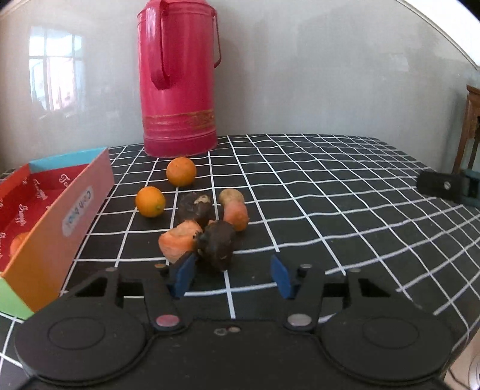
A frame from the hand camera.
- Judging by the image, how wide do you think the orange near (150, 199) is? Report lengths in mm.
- 30 mm
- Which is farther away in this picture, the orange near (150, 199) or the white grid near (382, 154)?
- the white grid
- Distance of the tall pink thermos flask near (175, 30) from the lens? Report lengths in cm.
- 26.6 cm
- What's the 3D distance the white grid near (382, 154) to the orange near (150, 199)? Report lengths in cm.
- 49.7 cm
